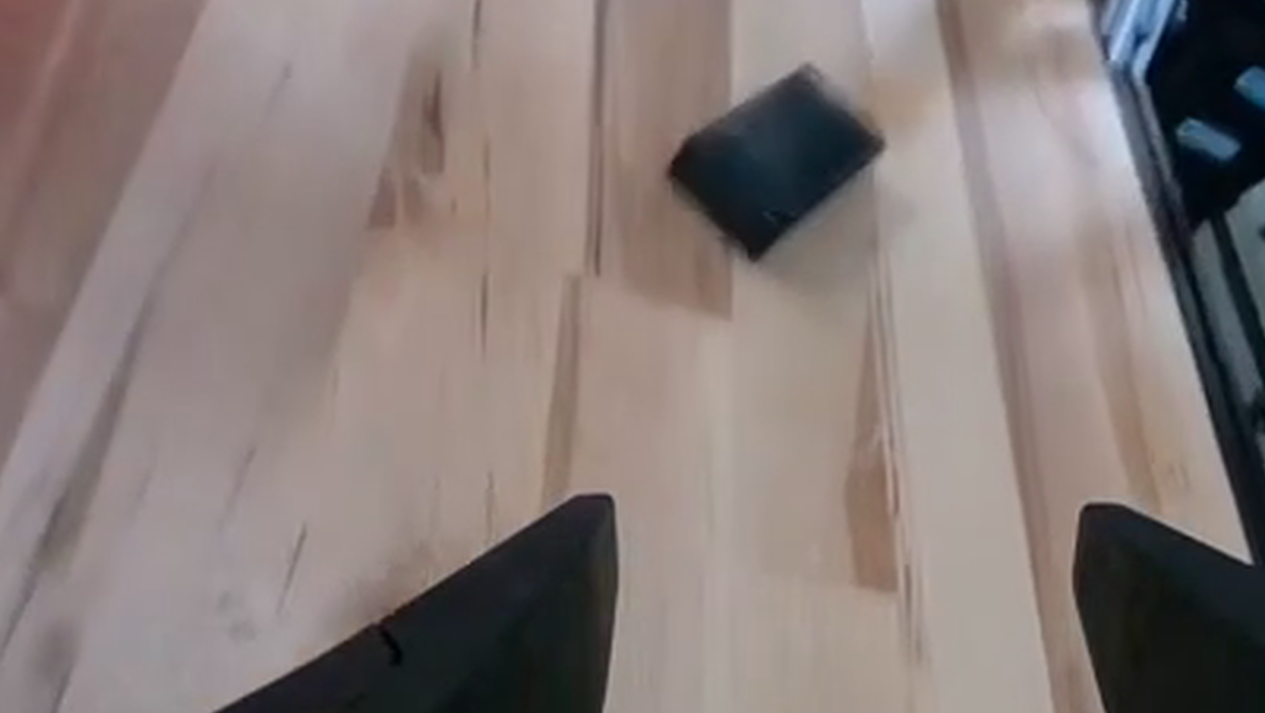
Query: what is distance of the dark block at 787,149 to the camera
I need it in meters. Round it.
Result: 0.27
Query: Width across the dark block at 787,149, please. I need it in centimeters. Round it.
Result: 3
